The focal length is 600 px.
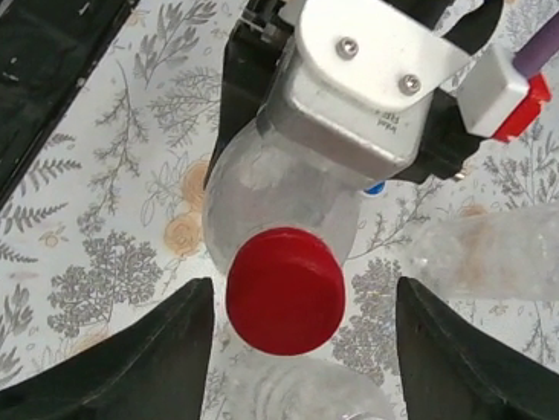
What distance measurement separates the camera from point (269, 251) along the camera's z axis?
152mm

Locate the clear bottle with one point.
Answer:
(263, 187)

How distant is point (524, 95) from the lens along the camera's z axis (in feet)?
0.483

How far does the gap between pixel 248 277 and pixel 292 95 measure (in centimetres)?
4.8

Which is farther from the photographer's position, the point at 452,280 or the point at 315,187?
the point at 452,280

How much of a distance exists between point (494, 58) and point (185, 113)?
13.18 inches

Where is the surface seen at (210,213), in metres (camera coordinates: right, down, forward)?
(-0.023, 0.001, 0.205)

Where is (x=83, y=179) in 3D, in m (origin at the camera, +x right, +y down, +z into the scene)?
(-0.138, -0.022, 0.431)

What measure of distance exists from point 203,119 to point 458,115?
12.56 inches

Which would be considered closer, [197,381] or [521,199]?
[197,381]

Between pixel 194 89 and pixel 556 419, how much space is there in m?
0.427

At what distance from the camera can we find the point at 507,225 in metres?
0.387

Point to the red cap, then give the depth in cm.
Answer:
(286, 290), 15.2 cm

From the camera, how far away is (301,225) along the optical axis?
0.184 metres

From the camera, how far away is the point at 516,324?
524 mm

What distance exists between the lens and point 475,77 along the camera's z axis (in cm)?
15.7

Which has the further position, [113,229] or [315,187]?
[113,229]

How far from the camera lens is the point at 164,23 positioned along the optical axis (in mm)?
463

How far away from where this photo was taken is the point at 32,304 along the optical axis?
16.21 inches
